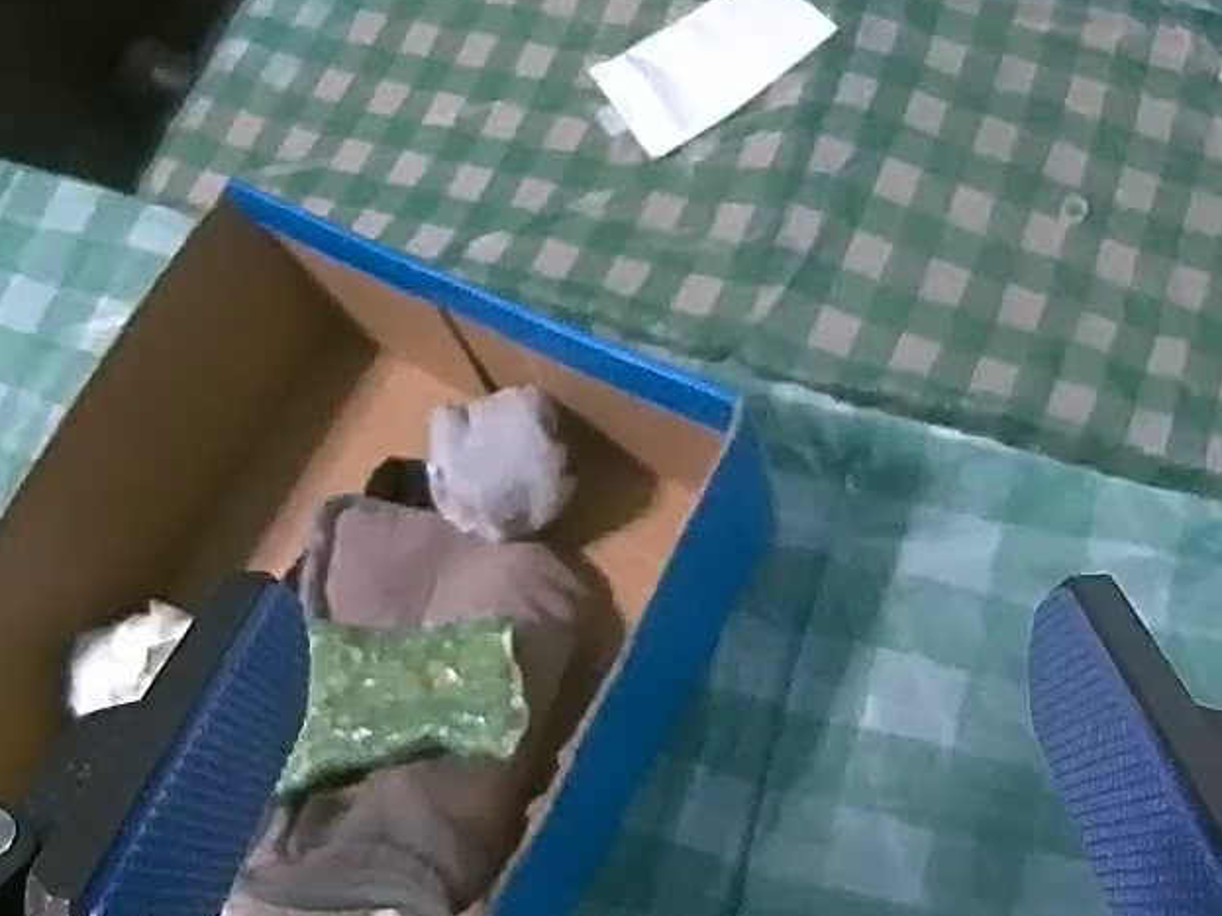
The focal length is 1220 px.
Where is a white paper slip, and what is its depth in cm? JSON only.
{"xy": [693, 73], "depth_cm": 100.9}
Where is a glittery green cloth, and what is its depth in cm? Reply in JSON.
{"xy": [387, 693], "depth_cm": 34.0}
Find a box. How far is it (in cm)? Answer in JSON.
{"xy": [289, 356], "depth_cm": 50.8}
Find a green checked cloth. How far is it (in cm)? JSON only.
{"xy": [1064, 197], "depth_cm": 89.6}
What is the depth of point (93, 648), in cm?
41.7
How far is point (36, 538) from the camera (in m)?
0.40
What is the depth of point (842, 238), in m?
0.89
